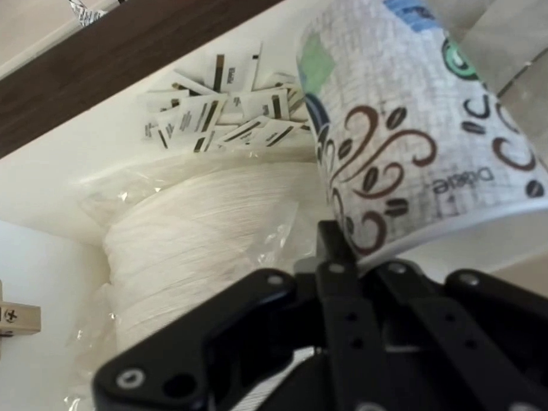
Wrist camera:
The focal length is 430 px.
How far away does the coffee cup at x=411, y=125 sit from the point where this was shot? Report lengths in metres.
0.137m
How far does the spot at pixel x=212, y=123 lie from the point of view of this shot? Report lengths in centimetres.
24.4cm
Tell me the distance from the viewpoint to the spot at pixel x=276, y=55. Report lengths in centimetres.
21.3cm
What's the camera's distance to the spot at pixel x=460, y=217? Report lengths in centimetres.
12.2cm
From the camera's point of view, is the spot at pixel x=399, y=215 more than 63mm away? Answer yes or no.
yes
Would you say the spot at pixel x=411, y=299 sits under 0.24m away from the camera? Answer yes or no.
yes
